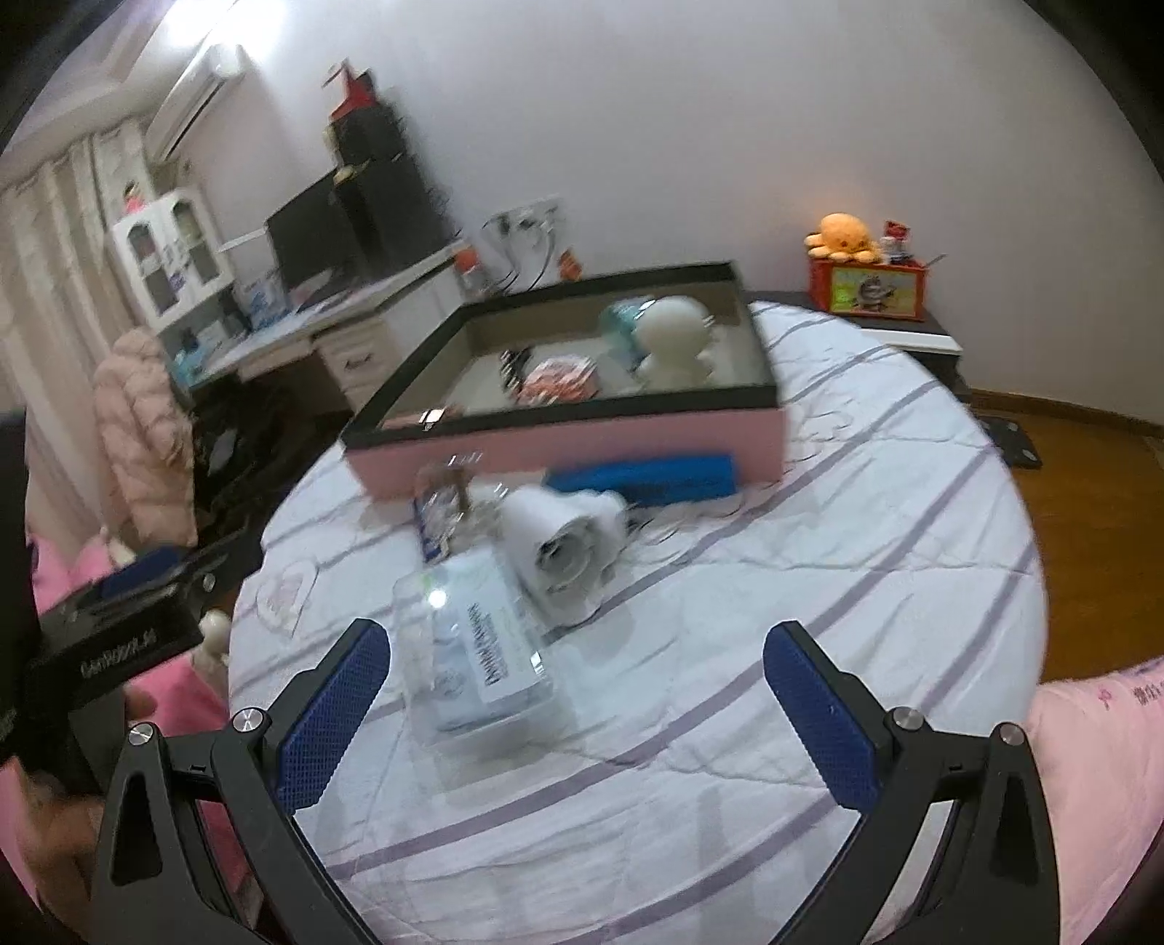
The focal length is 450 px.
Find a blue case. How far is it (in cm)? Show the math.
Pixel: (641, 477)
Endpoints: (639, 459), (644, 508)
Apparent size = sqrt((644 - 639)^2 + (508 - 459)^2) = 49 px
Actual size: about 2.6 cm
Distance = focal length * actual size / apparent size = 450 * 2.6 / 49 = 23.9 cm
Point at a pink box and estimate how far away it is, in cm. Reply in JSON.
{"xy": [568, 443], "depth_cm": 24.2}
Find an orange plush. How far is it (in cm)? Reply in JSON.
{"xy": [844, 237], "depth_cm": 84.4}
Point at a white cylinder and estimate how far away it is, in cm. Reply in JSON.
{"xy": [564, 556], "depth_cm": 20.6}
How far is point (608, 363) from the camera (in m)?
0.362
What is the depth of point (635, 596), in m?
0.200
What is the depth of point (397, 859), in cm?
12.6
